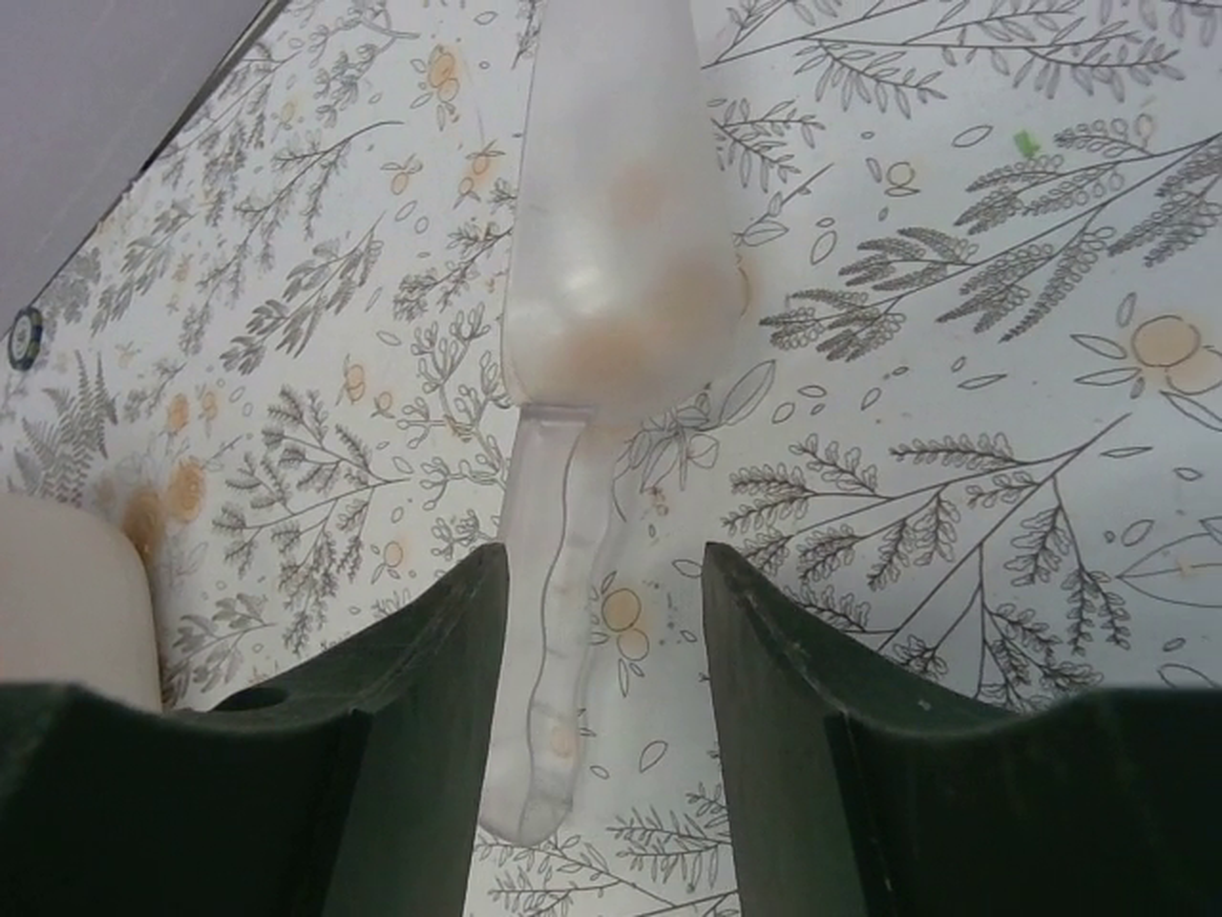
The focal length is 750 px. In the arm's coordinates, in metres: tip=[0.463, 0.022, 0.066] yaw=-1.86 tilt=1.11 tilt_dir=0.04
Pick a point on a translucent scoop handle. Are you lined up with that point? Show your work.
Translucent scoop handle: pixel (558, 501)
Going straight down, the gripper lands at: (720, 566)
Gap right in the image ≈ -0.034 m
Gap up in the image ≈ 0.017 m
Image right, in the arm's axes = (cos(yaw), sin(yaw)) = (cos(-1.86), sin(-1.86)) = (-0.285, -0.958)
Image up, in the arm's axes = (-sin(yaw), cos(yaw)) = (0.958, -0.285)
Move = gap right × image right + gap up × image up = -0.034 × (-0.285, -0.958) + 0.017 × (0.958, -0.285) = (0.026, 0.028) m
New position = tip + move = (0.463, 0.022) + (0.026, 0.028) = (0.489, 0.050) m
Distance to move = √(0.026² + 0.028²) = 0.038 m
Lined up (within 0.02 m)? 0.038 ≥ 0.02, so no
